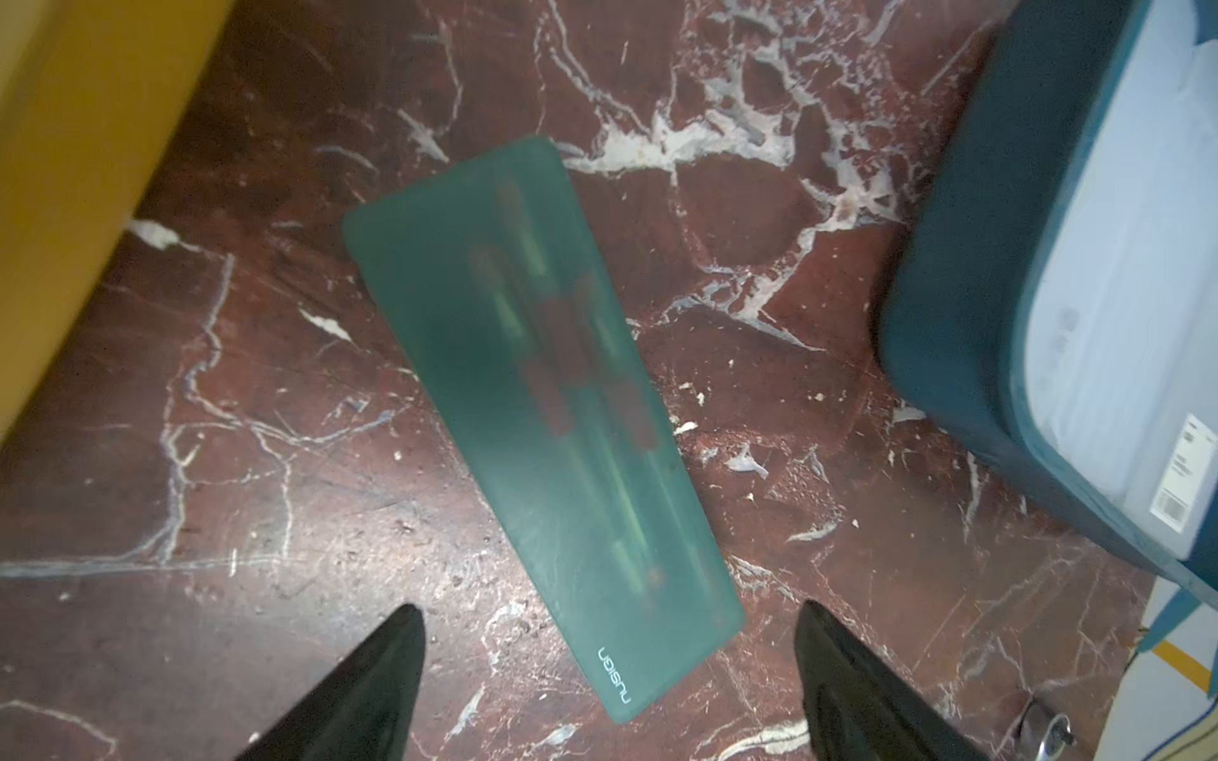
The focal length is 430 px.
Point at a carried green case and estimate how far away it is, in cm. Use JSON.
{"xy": [476, 255], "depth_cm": 13.4}
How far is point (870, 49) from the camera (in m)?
0.204
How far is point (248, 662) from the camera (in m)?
0.146
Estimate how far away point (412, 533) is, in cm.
16.0
